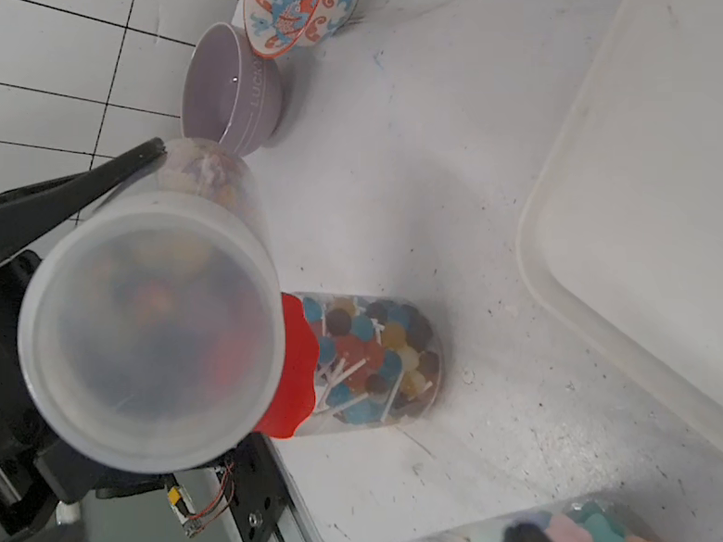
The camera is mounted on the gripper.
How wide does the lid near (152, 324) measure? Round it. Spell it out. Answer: Five centimetres.
